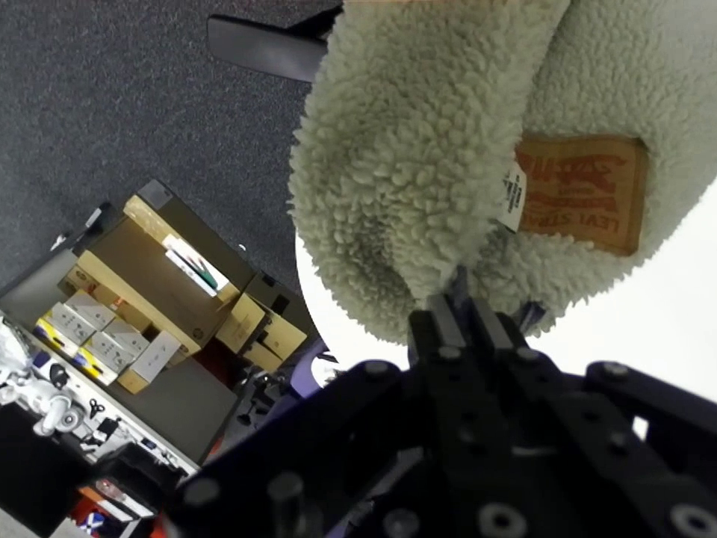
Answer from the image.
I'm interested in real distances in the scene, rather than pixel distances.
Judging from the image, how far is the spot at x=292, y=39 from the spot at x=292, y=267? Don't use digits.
five feet
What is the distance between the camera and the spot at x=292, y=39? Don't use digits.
three feet
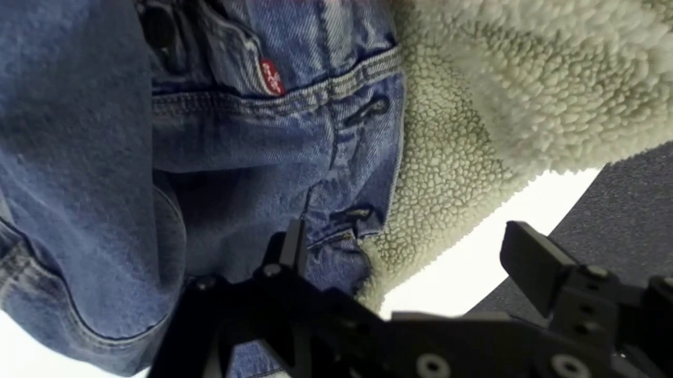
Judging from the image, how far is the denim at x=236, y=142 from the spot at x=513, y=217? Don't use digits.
one foot
